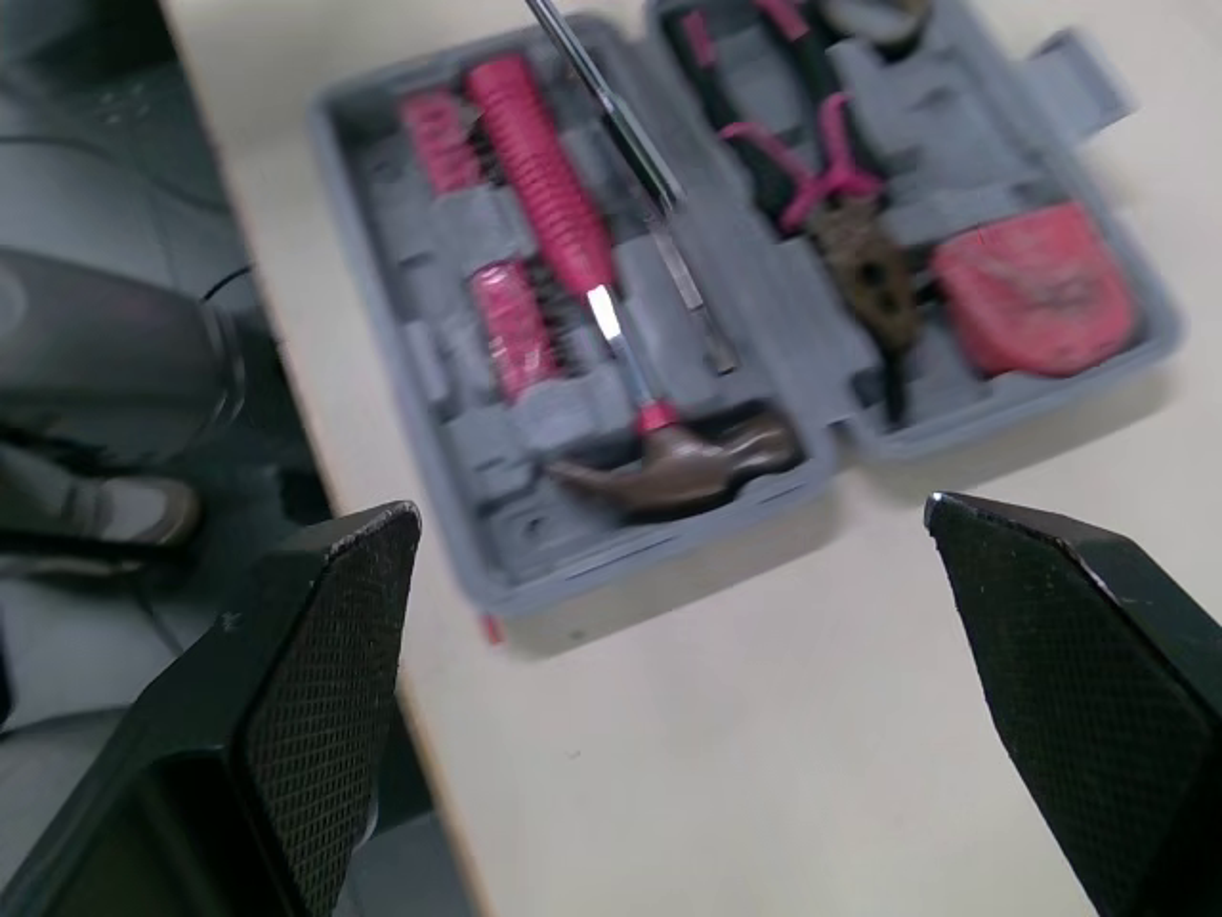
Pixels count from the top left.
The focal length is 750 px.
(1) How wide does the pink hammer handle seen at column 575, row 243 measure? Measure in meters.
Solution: 0.021 m
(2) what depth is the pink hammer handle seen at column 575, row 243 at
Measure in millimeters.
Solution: 249 mm
